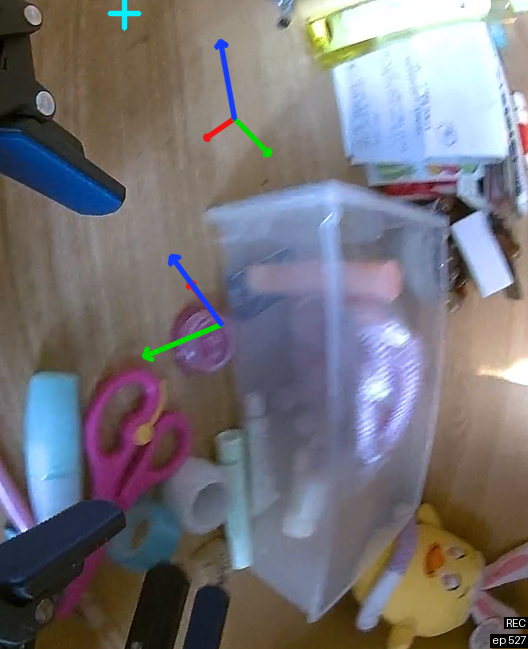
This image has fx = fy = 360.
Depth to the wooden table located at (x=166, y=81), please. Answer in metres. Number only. 0.157
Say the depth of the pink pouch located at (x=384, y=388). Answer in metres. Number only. 0.136
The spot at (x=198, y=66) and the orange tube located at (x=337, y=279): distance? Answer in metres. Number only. 0.150
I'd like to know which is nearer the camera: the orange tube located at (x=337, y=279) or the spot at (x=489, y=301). orange tube located at (x=337, y=279)
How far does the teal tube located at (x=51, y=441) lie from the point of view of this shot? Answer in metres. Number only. 0.120
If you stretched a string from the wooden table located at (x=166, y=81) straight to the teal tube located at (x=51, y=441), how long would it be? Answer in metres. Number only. 0.184
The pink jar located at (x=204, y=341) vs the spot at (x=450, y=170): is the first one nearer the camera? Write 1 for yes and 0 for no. 1
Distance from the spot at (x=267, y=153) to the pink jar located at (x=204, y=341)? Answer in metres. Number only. 0.127
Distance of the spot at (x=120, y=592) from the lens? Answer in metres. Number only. 0.157
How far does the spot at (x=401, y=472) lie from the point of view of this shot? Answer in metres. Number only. 0.296
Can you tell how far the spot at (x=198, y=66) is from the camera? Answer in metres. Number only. 0.169
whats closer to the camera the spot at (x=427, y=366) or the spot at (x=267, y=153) spot at (x=267, y=153)
